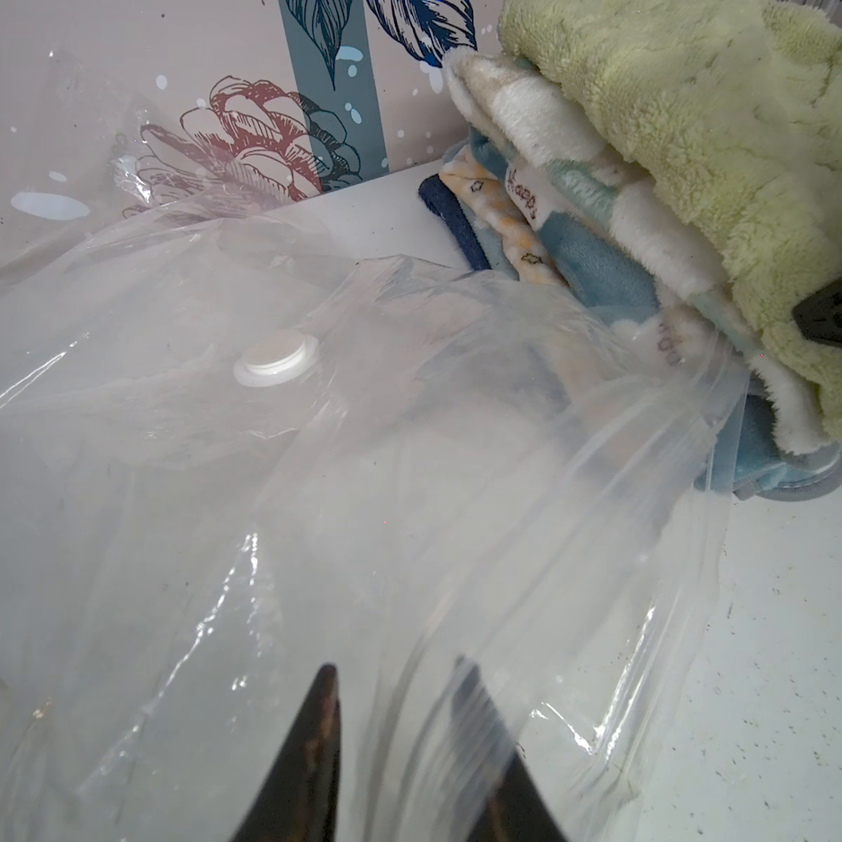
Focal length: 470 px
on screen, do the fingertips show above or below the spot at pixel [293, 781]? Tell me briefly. In the picture, the fingertips are above the spot at pixel [293, 781].
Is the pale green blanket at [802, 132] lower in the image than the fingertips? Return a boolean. False.
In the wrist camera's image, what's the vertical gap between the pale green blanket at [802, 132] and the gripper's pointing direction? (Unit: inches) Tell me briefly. 3.9 inches up in the wrist view.
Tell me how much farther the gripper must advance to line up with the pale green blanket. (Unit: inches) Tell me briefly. About 9.0 inches.
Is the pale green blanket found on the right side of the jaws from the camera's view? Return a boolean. true
